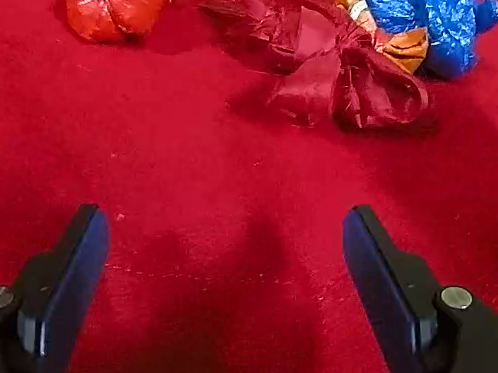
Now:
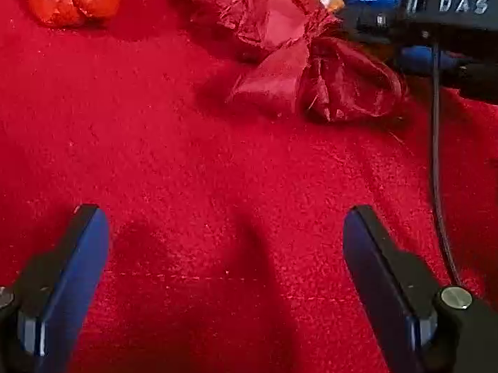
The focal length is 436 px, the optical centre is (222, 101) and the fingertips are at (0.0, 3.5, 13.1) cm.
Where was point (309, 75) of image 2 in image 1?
[341, 83]
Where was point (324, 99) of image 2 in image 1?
[355, 106]
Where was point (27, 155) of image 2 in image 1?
[70, 163]
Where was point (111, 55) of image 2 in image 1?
[150, 68]
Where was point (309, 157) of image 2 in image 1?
[340, 162]
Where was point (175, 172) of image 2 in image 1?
[210, 178]
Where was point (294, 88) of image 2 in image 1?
[329, 94]
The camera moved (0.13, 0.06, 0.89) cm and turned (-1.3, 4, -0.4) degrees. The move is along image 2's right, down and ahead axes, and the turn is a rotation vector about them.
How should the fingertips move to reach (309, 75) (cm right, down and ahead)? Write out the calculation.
In image 1: (341, 83)
Lens distortion: small
With the camera's turn undone = (341, 83) rotated by (1.3, -4, 0.4) degrees = (309, 74)
Parallax in y = 74 - 75 = -1 px, too small to triangulate
Depth by eye ~ 20.1 cm
Right of the camera = (x - centre x) * depth / focal length = (309 - 222) * 20.1 / 436 = 4.0 cm
Down from the camera = (y - centre y) * depth / focal length = (75 - 101) * 20.1 / 436 = -1.2 cm
Offset = (right, down, depth) - fingertips = (4.0, -1.2, 20.1) - (0.0, 3.5, 13.1) = (4.0, -4.7, 7.0) cm
Between the fingers? no
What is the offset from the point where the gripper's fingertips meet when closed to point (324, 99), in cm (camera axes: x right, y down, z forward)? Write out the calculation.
In image 1: (355, 106)
Lens distortion: small
With the camera's turn undone = (355, 106) rotated by (1.3, -4, 0.4) degrees = (322, 97)
Parallax in x = 322 - 324 = -2 px, too small to triangulate
Depth by eye ~ 20.2 cm
Right of the camera = (x - centre x) * depth / focal length = (324 - 222) * 20.2 / 436 = 4.7 cm
Down from the camera = (y - centre y) * depth / focal length = (99 - 101) * 20.2 / 436 = -0.1 cm
Offset = (right, down, depth) - fingertips = (4.7, -0.1, 20.2) - (0.0, 3.5, 13.1) = (4.7, -3.6, 7.1) cm
Between the fingers? no
